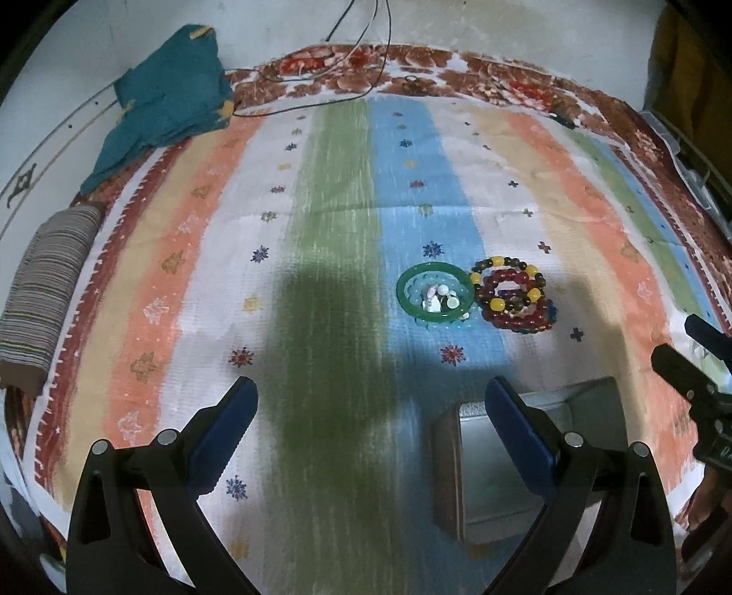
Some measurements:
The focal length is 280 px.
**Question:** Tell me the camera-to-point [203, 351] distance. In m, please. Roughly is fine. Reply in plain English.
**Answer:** The z-distance from the camera to point [203, 351] is 0.23 m.

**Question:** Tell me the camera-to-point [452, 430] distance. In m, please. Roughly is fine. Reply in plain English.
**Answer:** The z-distance from the camera to point [452, 430] is 0.15 m.

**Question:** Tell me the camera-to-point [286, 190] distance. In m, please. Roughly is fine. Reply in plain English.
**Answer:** The z-distance from the camera to point [286, 190] is 0.34 m.

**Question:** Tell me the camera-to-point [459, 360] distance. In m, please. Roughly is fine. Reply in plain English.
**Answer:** The z-distance from the camera to point [459, 360] is 0.23 m.

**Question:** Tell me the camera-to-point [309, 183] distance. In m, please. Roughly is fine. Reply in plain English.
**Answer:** The z-distance from the camera to point [309, 183] is 0.35 m.

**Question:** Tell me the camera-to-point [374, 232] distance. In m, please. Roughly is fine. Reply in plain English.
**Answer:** The z-distance from the camera to point [374, 232] is 0.30 m.

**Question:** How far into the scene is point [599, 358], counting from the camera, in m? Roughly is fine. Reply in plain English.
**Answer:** Looking through the camera, point [599, 358] is about 0.22 m away.

